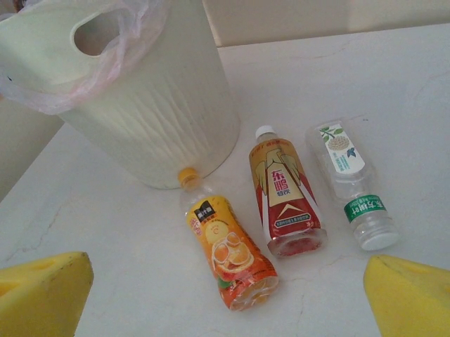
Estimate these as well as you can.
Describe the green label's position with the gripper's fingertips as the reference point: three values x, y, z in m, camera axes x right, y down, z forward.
(0.149, 0.007, 0.195)
